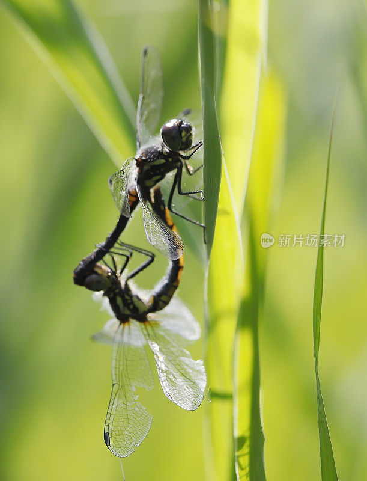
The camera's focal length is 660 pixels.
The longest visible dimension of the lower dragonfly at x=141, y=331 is 4 cm.
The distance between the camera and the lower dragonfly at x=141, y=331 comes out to 12 cm.
